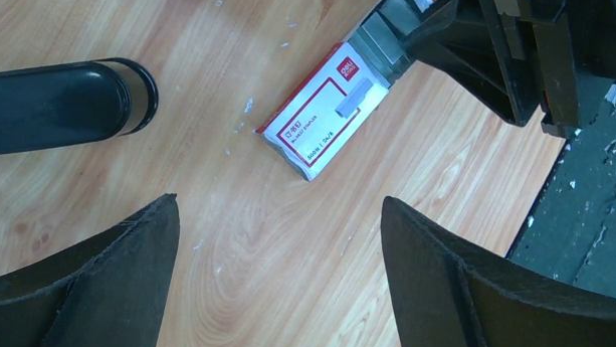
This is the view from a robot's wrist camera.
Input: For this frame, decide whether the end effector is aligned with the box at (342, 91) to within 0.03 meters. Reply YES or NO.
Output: NO
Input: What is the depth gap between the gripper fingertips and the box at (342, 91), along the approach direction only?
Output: Approx. 9.3 centimeters.
